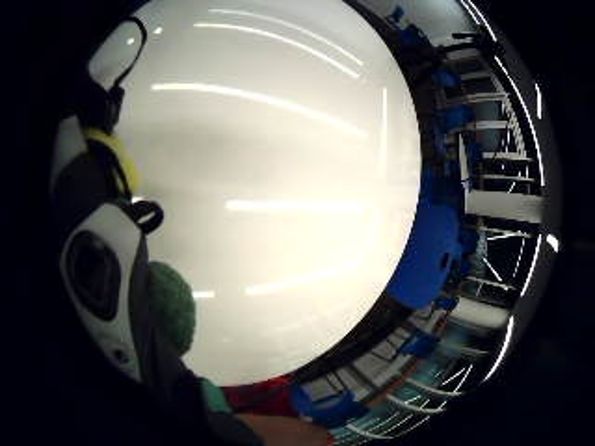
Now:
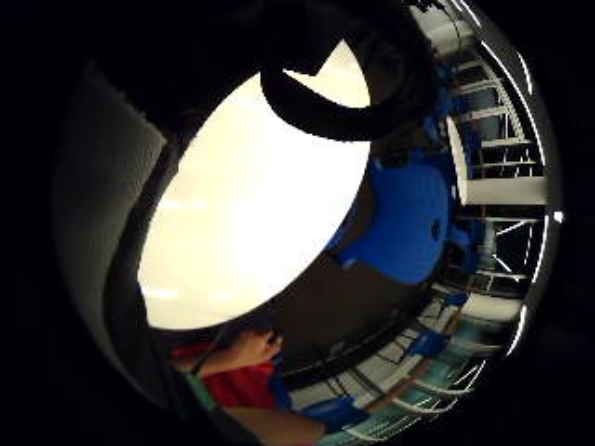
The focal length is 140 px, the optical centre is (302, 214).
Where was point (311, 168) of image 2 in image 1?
[379, 256]
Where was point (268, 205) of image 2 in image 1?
[345, 299]
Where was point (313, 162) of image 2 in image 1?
[382, 250]
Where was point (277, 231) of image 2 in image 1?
[347, 313]
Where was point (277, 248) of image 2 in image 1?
[344, 323]
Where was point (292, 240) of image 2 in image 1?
[354, 314]
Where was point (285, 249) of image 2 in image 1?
[348, 321]
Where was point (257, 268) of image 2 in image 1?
[327, 339]
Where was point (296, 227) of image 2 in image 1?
[359, 305]
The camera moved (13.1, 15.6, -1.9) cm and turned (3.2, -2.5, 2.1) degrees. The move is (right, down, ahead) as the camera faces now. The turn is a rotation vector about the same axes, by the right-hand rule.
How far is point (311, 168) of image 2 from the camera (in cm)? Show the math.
Match in image 1: (379, 256)
Lens distortion: too large to triangulate
Estimated depth ≈ 22.5 cm
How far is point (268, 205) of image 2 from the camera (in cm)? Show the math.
Match in image 1: (345, 299)
Lens distortion: too large to triangulate
Estimated depth ≈ 20.2 cm
